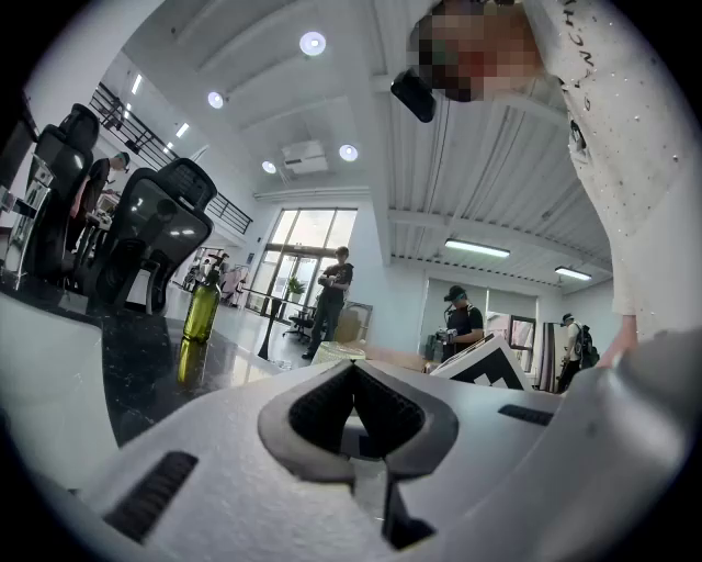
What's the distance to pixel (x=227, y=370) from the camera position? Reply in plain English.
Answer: The distance between the lens and pixel (x=227, y=370) is 308mm.
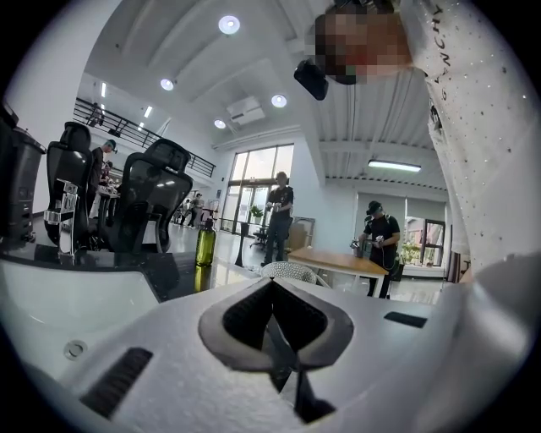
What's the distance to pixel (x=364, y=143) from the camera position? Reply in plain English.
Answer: The distance between the lens and pixel (x=364, y=143) is 2085mm.
